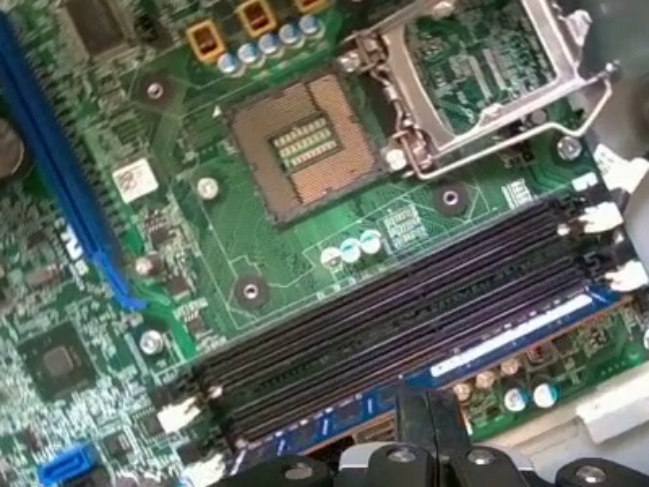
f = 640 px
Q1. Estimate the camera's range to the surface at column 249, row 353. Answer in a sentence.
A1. The surface at column 249, row 353 is at a depth of 21.9 cm.

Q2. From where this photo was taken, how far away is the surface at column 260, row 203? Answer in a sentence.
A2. The surface at column 260, row 203 appears at a camera distance of 21.9 cm.

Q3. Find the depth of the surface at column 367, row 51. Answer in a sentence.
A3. From the viewpoint of this photo, the surface at column 367, row 51 is 20.6 cm away.

